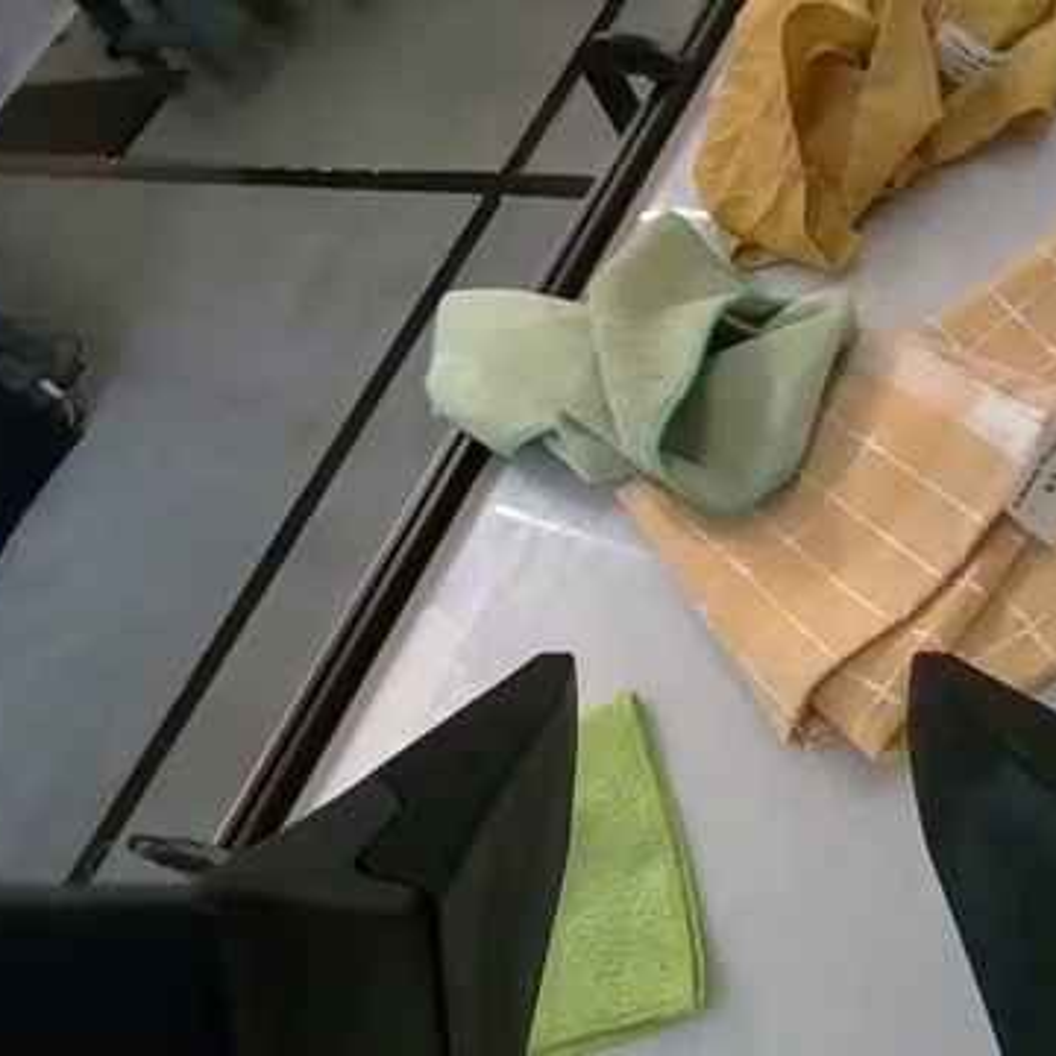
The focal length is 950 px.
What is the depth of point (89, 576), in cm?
237.6
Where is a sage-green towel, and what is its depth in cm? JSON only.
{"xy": [655, 379], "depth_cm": 47.3}
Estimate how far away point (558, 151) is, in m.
2.309
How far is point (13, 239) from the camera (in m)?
3.595
